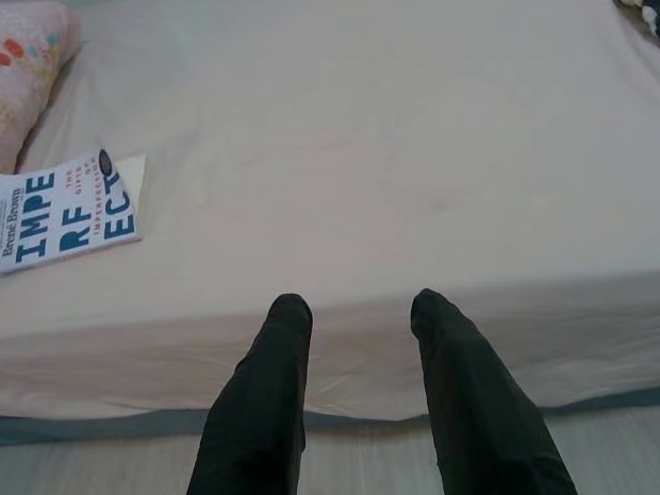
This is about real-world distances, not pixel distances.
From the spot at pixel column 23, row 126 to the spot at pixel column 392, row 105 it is 530mm.
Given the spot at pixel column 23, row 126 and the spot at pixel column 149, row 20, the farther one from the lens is the spot at pixel column 149, row 20.
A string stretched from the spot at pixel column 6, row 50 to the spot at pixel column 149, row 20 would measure 270mm.
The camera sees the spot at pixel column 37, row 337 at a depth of 461mm.
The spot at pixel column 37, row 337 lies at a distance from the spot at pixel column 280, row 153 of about 331mm.
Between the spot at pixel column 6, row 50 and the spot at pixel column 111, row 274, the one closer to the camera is the spot at pixel column 111, row 274.
